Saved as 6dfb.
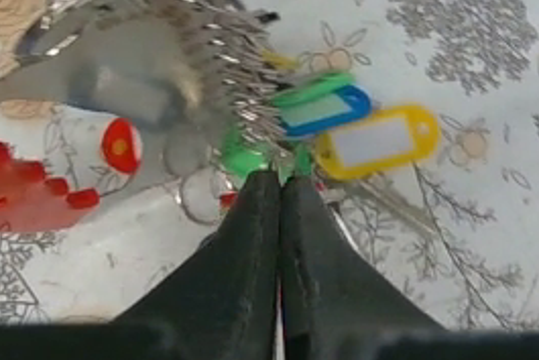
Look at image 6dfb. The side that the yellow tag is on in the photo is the right.
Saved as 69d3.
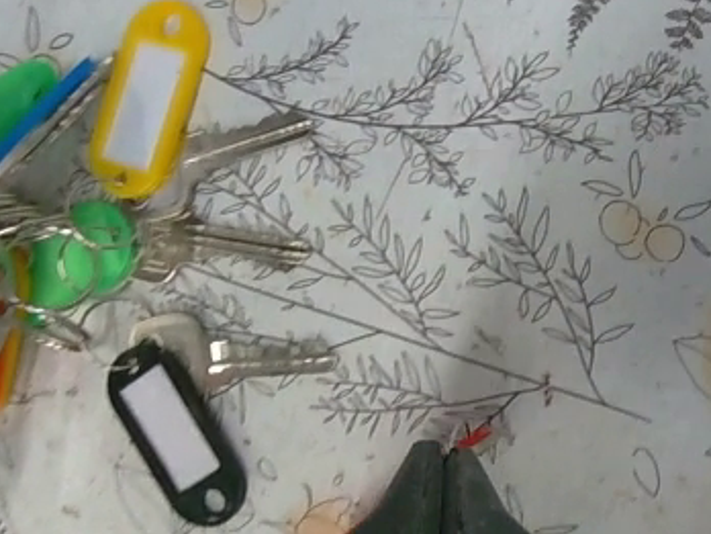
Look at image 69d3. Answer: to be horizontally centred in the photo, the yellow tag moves right.
